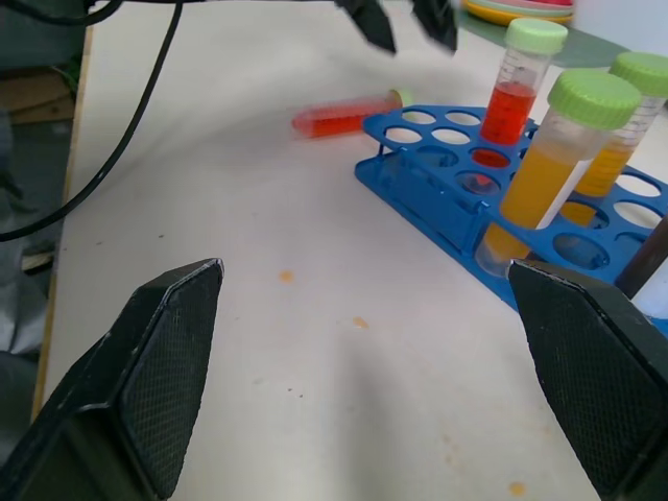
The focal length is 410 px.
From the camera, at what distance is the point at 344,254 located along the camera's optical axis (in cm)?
25.9

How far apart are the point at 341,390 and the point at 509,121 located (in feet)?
0.692

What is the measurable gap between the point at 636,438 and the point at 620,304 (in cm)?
2.2

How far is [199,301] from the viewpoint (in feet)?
0.282

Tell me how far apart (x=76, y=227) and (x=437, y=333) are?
0.768 feet

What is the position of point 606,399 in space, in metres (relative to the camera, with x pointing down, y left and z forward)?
(0.024, -0.045, 0.066)

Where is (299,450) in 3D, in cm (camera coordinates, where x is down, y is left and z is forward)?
(8.3, 1.3, 16.9)

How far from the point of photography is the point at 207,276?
92 mm

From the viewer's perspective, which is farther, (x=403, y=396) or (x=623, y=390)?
(x=403, y=396)

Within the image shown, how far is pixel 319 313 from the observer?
0.730 feet

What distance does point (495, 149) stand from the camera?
11.06 inches

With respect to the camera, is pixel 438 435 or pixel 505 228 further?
pixel 505 228

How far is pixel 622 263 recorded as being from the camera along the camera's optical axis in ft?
0.669

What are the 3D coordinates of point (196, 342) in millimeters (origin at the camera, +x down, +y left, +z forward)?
(18, 26, 82)

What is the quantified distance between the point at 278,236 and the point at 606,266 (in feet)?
0.599

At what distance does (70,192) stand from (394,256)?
231 mm

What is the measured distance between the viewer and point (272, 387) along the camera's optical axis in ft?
0.621

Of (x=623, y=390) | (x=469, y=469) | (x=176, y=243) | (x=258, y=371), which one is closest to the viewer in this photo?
(x=623, y=390)

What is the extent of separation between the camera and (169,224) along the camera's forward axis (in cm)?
26.8

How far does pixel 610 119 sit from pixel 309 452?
186 millimetres

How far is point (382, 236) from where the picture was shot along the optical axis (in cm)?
27.5

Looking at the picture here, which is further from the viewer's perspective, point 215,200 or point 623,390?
point 215,200

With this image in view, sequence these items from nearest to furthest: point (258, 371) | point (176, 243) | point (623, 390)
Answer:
point (623, 390) < point (258, 371) < point (176, 243)
